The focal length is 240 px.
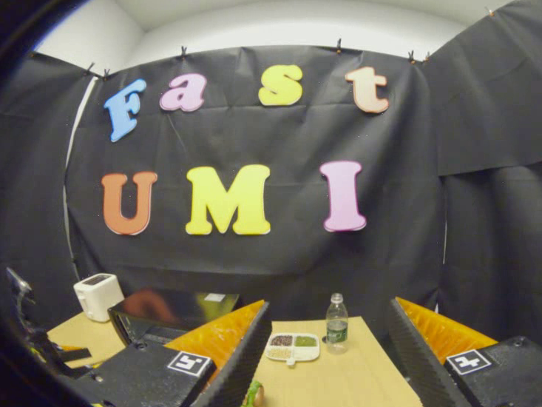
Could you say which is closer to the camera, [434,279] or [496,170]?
[496,170]

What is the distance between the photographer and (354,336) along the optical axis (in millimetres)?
642

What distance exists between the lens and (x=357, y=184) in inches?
35.24

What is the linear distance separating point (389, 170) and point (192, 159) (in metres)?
0.828

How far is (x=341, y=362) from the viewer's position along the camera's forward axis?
0.500m

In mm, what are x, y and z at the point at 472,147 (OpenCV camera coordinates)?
(745, -257, 643)

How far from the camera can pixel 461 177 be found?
2.417ft

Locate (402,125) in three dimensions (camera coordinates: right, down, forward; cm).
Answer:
(56.3, -40.4, 89.1)

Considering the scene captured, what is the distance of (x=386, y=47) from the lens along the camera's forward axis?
37.83 inches

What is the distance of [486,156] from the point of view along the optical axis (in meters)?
0.574

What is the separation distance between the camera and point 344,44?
0.964m

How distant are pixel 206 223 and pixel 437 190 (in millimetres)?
1002

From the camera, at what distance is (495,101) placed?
0.479m

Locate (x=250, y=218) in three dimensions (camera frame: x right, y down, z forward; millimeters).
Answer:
(-82, 66, 927)

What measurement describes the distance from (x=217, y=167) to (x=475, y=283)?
117.1cm

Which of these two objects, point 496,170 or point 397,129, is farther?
point 397,129

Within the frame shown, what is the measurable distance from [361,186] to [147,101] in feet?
3.611

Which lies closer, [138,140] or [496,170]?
[496,170]

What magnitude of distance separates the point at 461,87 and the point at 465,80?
0.048 m

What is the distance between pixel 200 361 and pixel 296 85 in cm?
112.4

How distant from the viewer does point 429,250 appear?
2.822 feet
